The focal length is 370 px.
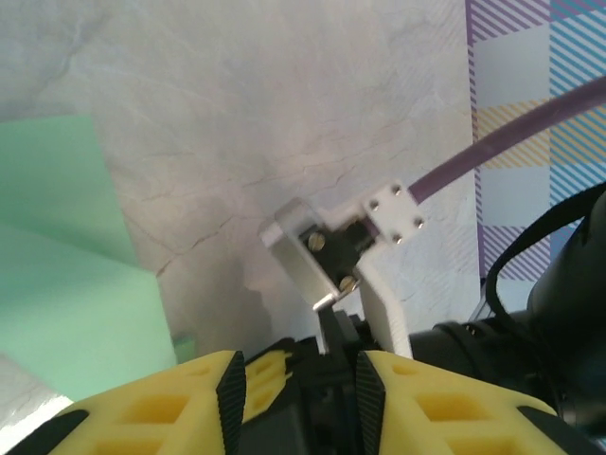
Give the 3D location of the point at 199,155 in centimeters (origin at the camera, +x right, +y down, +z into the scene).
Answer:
(-4.5, -3.3, 16.9)

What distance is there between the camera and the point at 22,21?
0.118 m

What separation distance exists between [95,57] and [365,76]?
192 millimetres

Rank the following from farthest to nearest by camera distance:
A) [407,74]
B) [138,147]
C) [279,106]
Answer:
[407,74] > [279,106] > [138,147]

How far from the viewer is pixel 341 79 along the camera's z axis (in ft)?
0.823

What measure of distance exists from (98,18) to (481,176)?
52.8 centimetres

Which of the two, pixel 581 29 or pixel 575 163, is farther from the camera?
pixel 575 163

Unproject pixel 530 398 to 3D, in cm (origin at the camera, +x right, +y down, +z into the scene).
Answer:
(4.1, 3.0, 6.5)

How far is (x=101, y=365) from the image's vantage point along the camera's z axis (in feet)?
0.461

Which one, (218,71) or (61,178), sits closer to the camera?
(61,178)

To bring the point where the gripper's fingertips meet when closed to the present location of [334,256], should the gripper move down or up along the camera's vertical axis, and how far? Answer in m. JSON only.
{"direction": "up", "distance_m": 0.026}

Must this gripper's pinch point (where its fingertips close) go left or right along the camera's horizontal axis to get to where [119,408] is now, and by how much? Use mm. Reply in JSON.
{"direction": "left", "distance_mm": 31}

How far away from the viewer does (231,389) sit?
0.257ft

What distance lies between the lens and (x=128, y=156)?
0.476ft

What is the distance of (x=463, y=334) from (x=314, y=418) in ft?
0.234

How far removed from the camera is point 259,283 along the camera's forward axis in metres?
0.202

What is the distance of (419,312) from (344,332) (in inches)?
9.00

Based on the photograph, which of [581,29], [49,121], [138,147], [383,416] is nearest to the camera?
[383,416]

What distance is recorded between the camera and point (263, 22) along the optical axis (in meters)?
0.196

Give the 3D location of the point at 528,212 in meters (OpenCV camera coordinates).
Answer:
(0.324, -0.022, 0.516)

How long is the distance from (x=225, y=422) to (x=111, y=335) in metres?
0.090

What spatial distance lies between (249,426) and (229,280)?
7.1cm

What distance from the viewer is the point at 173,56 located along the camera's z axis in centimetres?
15.7

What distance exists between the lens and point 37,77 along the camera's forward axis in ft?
0.397

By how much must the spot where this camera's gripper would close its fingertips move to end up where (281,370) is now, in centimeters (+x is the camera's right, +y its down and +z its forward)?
(-0.8, 2.5, 6.6)

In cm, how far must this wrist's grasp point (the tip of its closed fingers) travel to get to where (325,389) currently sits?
5.2

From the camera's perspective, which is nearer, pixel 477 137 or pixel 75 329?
pixel 75 329
